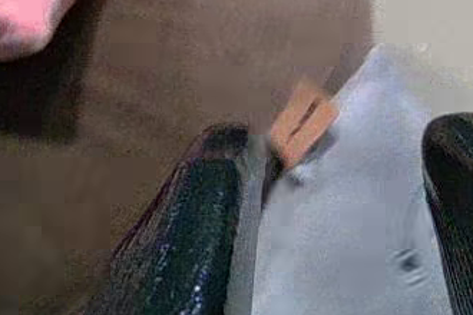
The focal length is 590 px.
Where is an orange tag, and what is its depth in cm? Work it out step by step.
Position in the image: (308, 116)
Endpoints: (278, 152), (323, 92)
Span in pixels = √((323 - 278)² + (152 - 92)²) = 75 px
Real span ≈ 4.5 cm
Distance from the camera = focal length · real span / span in pixels = 590 · 4.5 / 75 = 35.4 cm
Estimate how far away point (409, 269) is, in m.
0.320
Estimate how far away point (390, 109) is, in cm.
36.7
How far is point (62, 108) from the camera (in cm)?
36.3
